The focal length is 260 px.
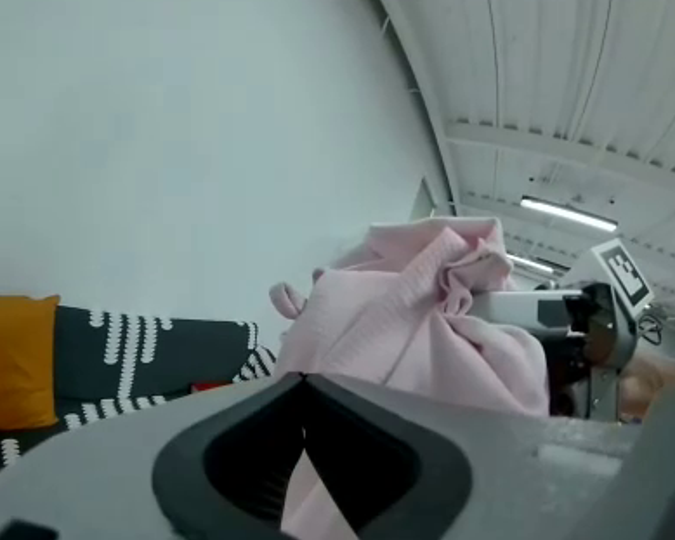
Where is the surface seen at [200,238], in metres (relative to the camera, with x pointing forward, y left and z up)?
(0.940, 0.539, 0.119)

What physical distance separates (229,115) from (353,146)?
910 millimetres

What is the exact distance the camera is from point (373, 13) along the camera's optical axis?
131.0 cm

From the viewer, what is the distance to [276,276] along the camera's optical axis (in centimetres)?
138.8

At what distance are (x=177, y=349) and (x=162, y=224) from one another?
0.503 m

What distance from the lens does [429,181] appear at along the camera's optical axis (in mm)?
3081

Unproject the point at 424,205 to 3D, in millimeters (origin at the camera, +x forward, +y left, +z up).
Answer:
(3414, -1176, 847)

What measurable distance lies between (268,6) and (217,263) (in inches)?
45.59

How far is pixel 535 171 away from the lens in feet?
8.655

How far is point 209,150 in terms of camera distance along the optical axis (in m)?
0.841

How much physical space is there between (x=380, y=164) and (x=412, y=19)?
1103mm

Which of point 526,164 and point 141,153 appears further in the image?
point 526,164

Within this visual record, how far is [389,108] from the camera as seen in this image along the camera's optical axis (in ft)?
5.921

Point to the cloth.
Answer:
(424, 309)

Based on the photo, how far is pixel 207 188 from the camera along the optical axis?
893 millimetres

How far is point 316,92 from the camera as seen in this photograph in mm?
1178

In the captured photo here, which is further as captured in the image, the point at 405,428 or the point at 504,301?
the point at 504,301

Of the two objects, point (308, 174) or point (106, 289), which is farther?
point (308, 174)
